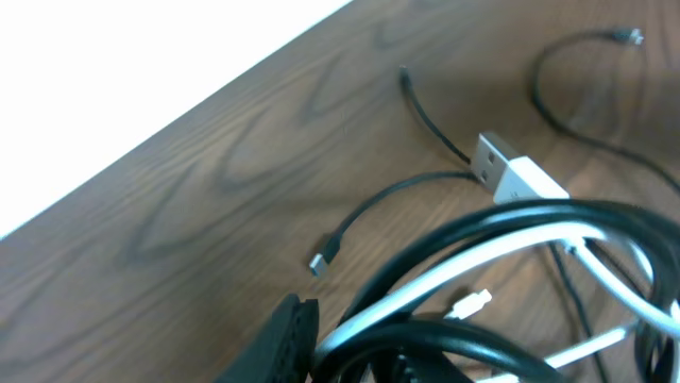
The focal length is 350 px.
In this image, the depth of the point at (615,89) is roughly 33.6 centimeters.
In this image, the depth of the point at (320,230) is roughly 27.7 centimeters.
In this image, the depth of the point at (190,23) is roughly 31.3 centimeters.
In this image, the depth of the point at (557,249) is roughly 25.5 centimeters.
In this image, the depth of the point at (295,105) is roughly 35.3 centimeters.
